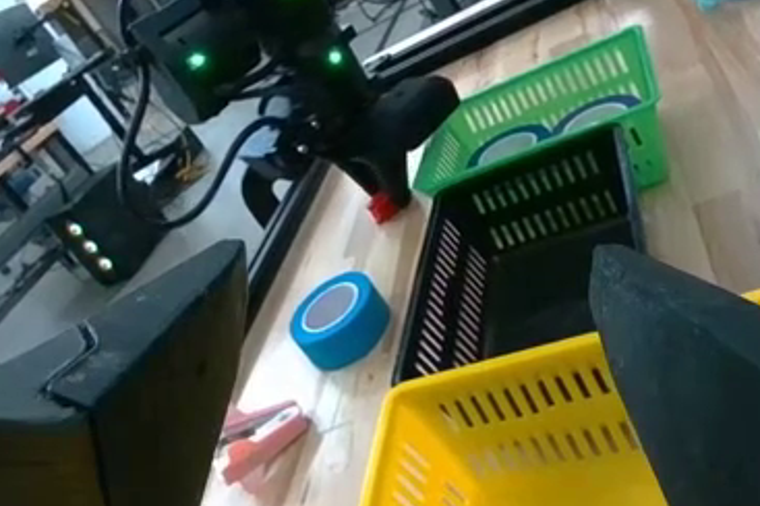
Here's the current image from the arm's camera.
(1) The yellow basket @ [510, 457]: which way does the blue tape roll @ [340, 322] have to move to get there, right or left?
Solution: right
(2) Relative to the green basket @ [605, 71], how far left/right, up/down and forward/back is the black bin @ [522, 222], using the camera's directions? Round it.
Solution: 7 cm left / 10 cm down / 6 cm back
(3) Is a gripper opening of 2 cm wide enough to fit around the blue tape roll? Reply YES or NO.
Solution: NO
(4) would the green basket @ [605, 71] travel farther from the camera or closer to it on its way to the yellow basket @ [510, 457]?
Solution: closer
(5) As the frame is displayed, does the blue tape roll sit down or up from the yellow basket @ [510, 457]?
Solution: up
